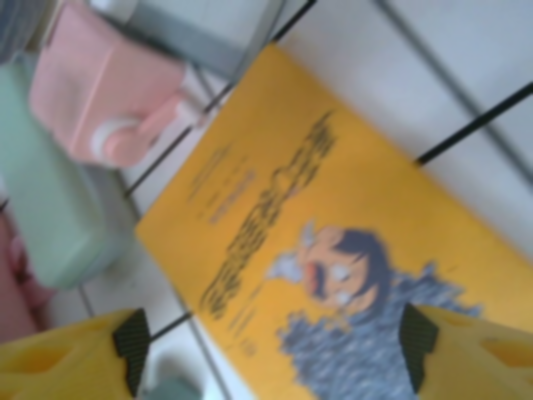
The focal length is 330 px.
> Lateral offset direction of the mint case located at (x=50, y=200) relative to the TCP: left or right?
left
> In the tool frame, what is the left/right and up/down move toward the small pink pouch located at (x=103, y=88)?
9.1 cm to the left; 4.9 cm up
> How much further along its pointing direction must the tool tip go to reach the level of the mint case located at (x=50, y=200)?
roughly 12.5 cm
